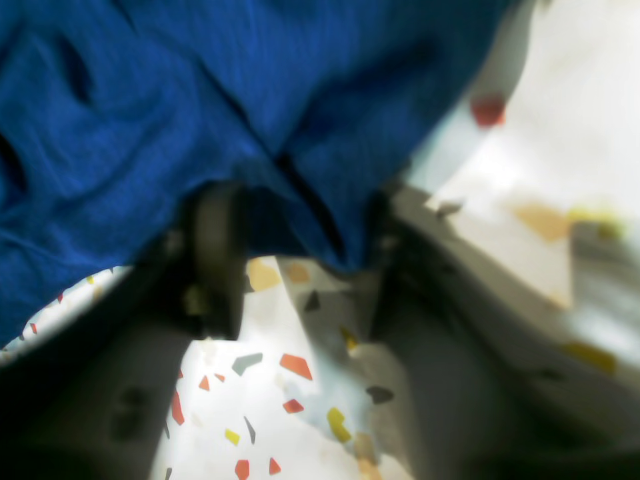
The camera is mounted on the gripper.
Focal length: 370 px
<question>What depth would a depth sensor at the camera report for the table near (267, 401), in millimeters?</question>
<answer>148 millimetres.</answer>
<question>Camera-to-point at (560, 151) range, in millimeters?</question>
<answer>87 millimetres or so.</answer>
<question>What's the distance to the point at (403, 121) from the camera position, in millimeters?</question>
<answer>Its depth is about 91 millimetres.</answer>
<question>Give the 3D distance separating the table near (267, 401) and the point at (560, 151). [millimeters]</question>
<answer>The distance is about 130 millimetres.</answer>
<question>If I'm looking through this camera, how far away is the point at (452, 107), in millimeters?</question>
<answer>91 millimetres.</answer>
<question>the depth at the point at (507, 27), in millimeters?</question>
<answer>Estimated at 87 millimetres.</answer>
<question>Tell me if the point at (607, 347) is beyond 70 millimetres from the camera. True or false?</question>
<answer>True</answer>
